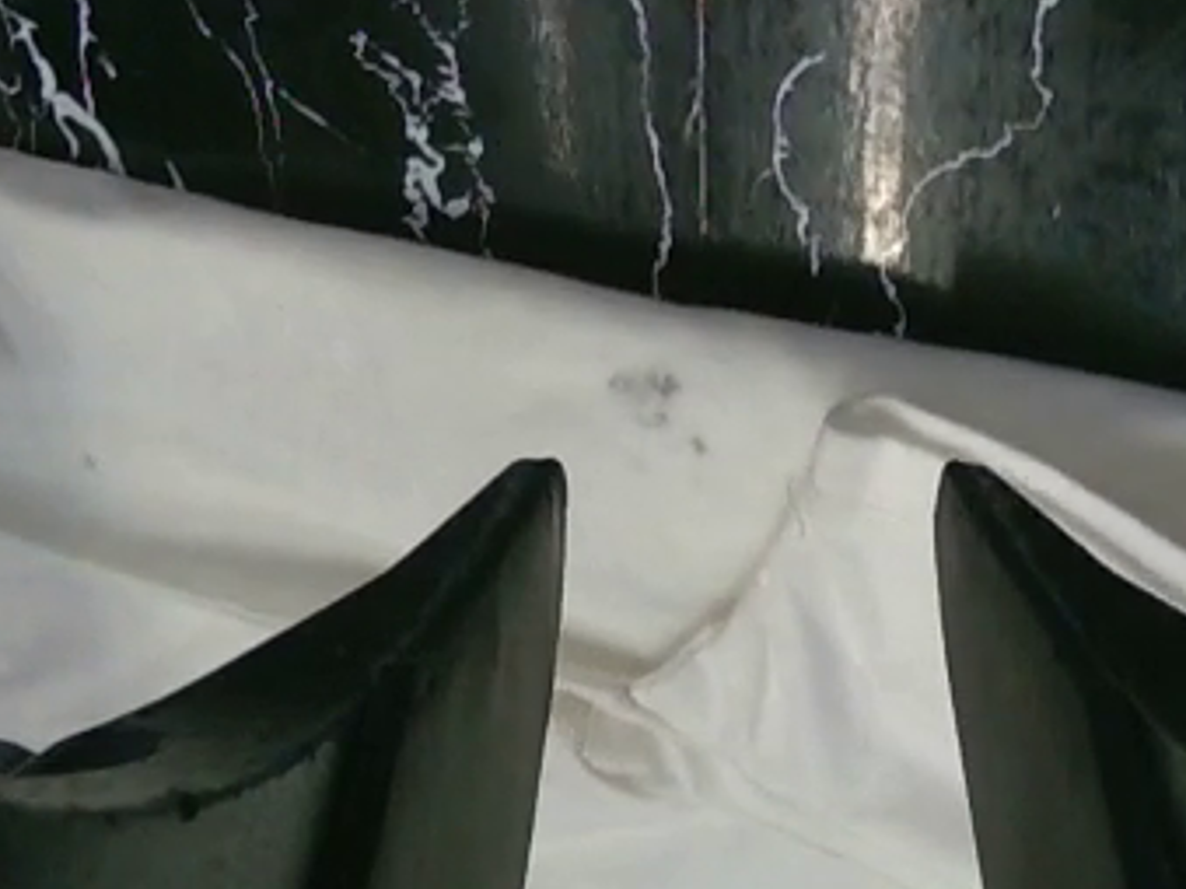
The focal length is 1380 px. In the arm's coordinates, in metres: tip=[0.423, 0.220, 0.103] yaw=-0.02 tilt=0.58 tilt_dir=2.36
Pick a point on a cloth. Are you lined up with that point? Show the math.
Cloth: at (225, 407)
Going straight down, the gripper lands at: (984, 204)
Offset right in the image ≈ -0.185 m
Offset up in the image ≈ -0.087 m
Image right, in the arm's axes = (cos(yaw), sin(yaw)) = (cos(-0.02), sin(-0.02)) = (1.000, -0.020)
Image up, in the arm's axes = (-sin(yaw), cos(yaw)) = (0.020, 1.000)
Move = offset right × image right + offset up × image up = -0.185 × (1.000, -0.020) + (-0.087) × (0.020, 1.000) = (-0.187, -0.083) m
Target = tip + move = (0.423, 0.220) + (-0.187, -0.083) = (0.236, 0.137) m
Length of the move = √((-0.187)² + (-0.083)²) = 0.205 m
Lined up (within 0.02 m)? 0.205 ≥ 0.02, so no
